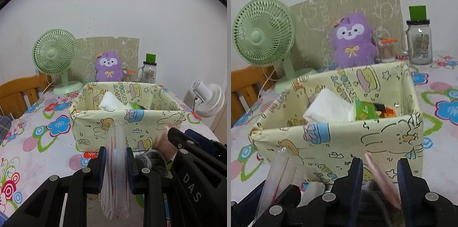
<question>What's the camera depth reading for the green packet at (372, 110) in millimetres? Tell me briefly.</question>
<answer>Close to 256mm.</answer>
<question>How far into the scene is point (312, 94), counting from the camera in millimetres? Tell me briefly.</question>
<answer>Depth: 312mm.</answer>
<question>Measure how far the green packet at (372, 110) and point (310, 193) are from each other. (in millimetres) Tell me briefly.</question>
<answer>Roughly 145mm.</answer>
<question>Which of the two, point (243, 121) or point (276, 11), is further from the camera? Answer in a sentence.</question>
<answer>Point (243, 121) is more distant.</answer>
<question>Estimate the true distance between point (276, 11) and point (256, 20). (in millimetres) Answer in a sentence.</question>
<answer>I'd say 63mm.</answer>
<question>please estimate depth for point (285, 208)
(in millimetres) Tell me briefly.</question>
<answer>About 75mm.</answer>
